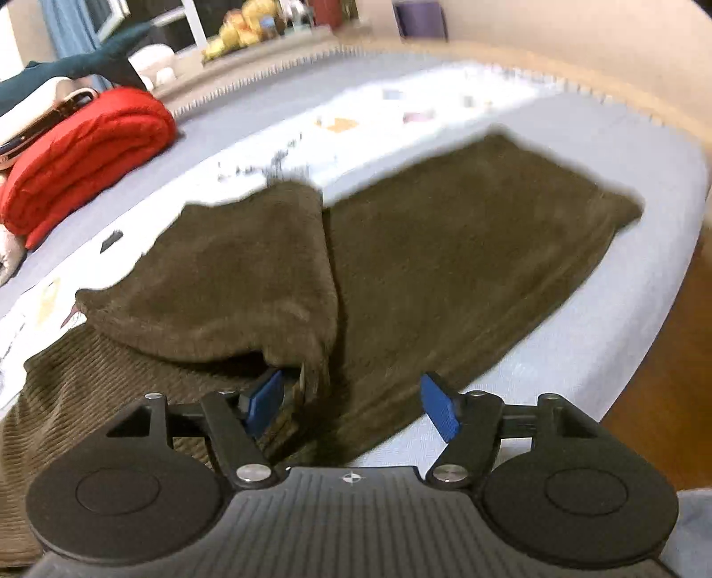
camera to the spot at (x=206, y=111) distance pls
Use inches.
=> 37.2
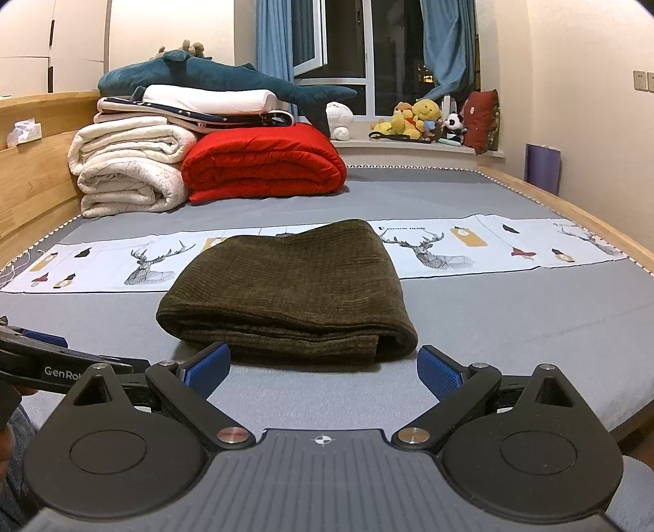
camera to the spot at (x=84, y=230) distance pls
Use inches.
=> 34.4
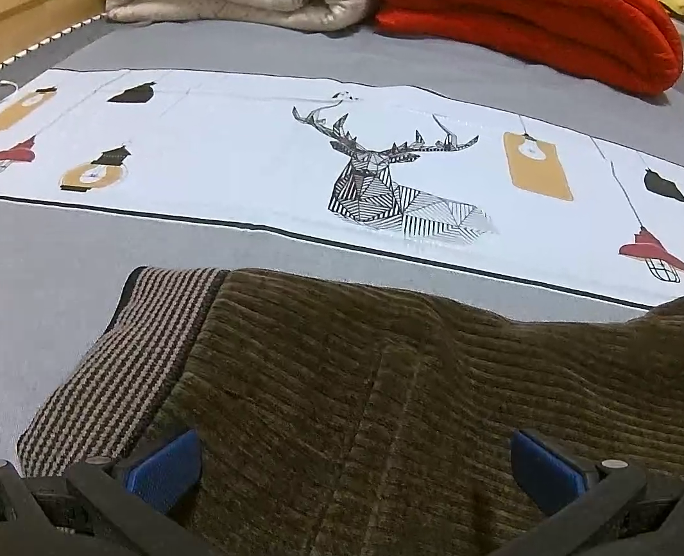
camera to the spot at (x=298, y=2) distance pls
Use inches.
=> 28.5
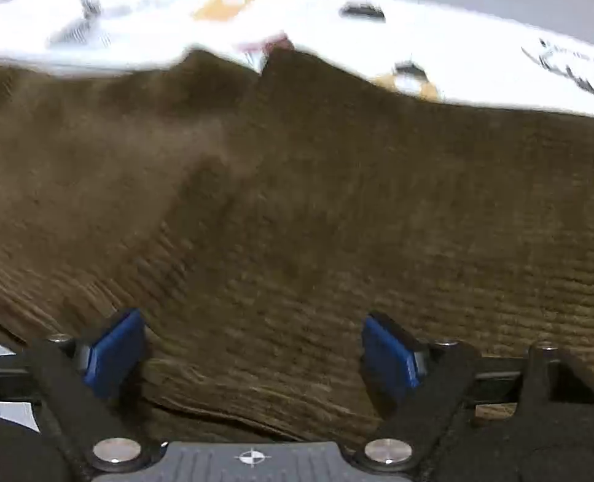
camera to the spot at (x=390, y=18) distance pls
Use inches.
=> 19.8
